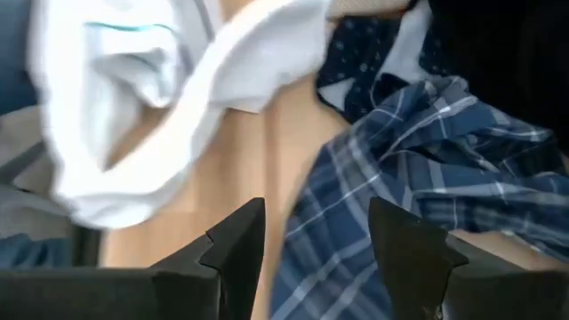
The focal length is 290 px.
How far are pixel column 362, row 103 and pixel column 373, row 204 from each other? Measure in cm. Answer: 11.2 centimeters
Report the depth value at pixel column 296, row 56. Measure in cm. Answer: 17.1 centimeters
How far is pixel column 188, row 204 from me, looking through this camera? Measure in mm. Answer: 177 millimeters
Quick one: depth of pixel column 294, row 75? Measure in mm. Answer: 180 millimeters
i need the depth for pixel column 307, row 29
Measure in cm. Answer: 16.1 centimeters
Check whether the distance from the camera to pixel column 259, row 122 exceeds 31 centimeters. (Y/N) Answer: N
